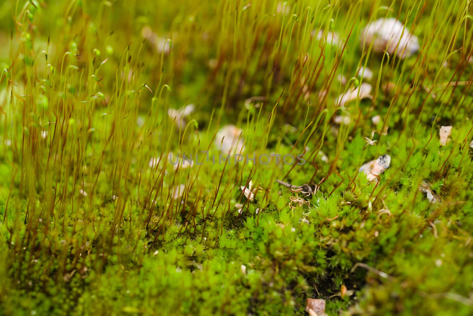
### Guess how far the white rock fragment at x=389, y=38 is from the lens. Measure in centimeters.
I'd estimate 10.1 cm.

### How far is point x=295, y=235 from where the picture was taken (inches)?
That's 3.0 in.

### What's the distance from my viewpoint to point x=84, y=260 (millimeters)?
It's 75 mm away.

